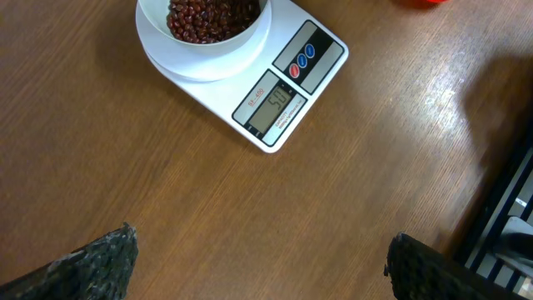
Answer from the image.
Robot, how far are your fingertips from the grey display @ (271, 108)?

About 213 millimeters.

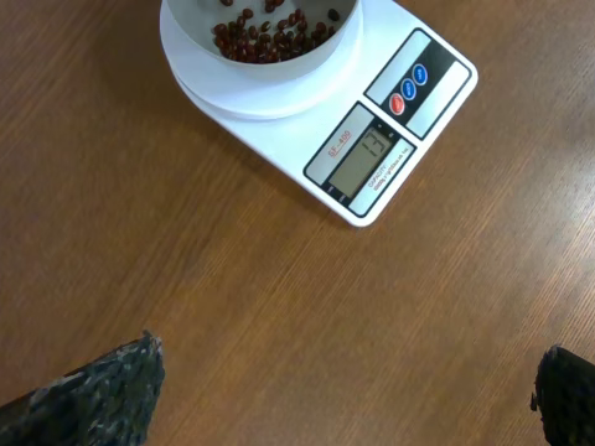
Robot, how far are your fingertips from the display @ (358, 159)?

About 213 millimeters.

